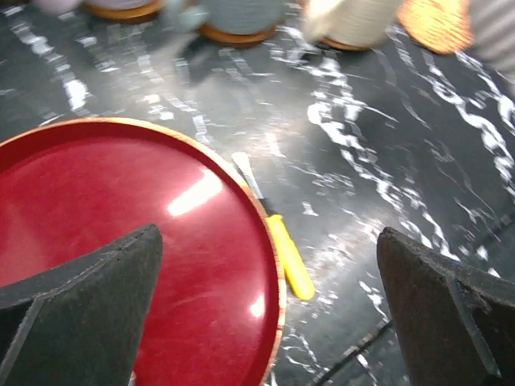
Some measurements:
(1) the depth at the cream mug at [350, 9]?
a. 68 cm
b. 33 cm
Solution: b
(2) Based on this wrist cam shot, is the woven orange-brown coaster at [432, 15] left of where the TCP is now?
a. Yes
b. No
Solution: b
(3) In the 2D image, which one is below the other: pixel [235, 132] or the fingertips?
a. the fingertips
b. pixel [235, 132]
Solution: a
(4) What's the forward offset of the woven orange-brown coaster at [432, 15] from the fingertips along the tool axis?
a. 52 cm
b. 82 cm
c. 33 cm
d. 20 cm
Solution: c
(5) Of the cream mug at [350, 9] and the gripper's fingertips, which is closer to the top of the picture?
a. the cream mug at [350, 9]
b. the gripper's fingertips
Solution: a
